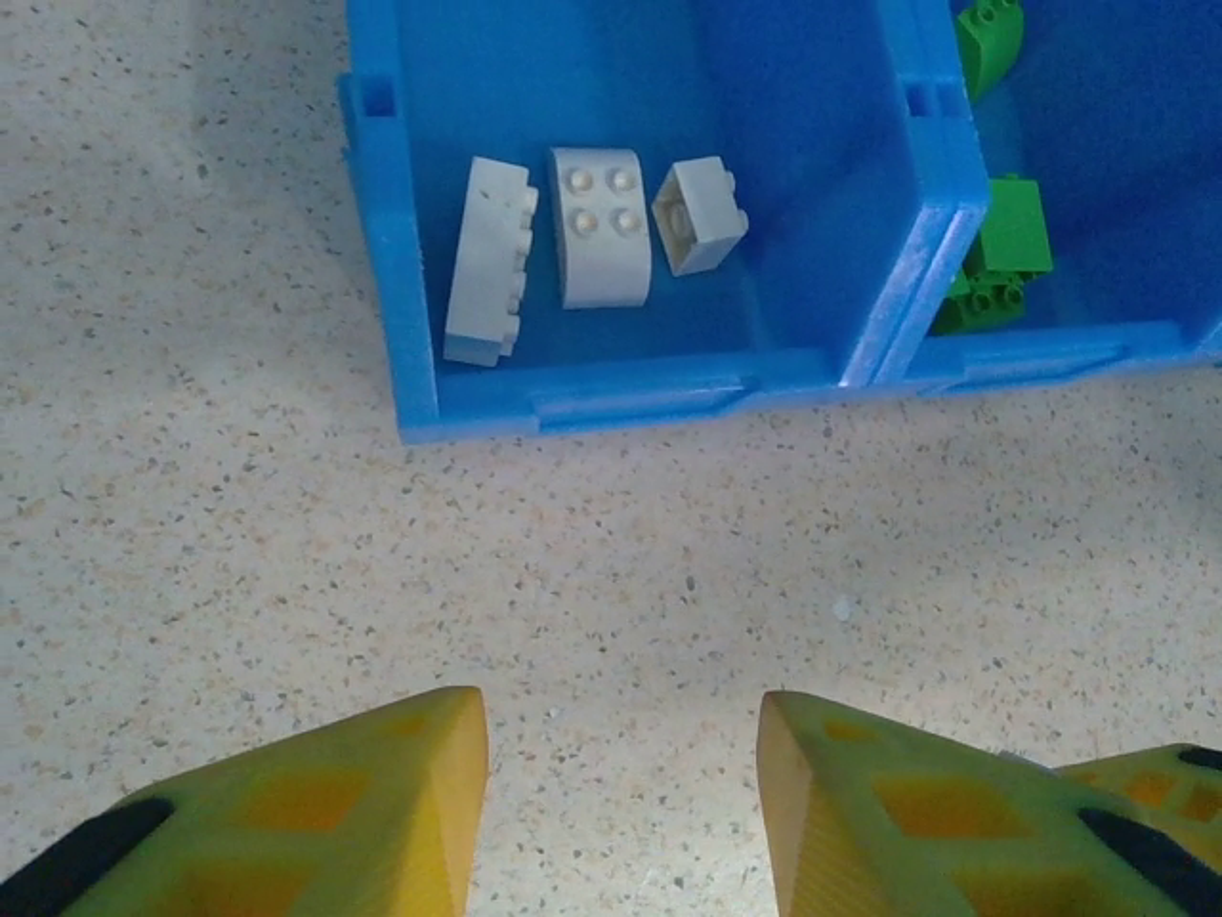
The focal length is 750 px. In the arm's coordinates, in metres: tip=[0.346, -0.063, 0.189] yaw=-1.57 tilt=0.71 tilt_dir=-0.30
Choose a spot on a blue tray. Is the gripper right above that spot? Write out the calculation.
Blue tray: at (629, 392)
Going straight down, the gripper lands at: (497, 652)
Error right in the image ~ 0.032 m
Error up in the image ~ 0.081 m
Image right, in the arm's axes = (cos(yaw), sin(yaw)) = (cos(-1.57), sin(-1.57)) = (0.001, -1.000)
Image up, in the arm's axes = (-sin(yaw), cos(yaw)) = (1.000, 0.001)
Move = error right * image right + error up * image up = 0.032 * (0.001, -1.000) + 0.081 * (1.000, 0.001) = (0.081, -0.032) m
Target = tip + move = (0.346, -0.063) + (0.081, -0.032) = (0.427, -0.095) m
Distance to move = sqrt(0.081**2 + (-0.032)**2) = 0.087 m
Lined up (within 0.02 m)? 0.087 >= 0.02, so no
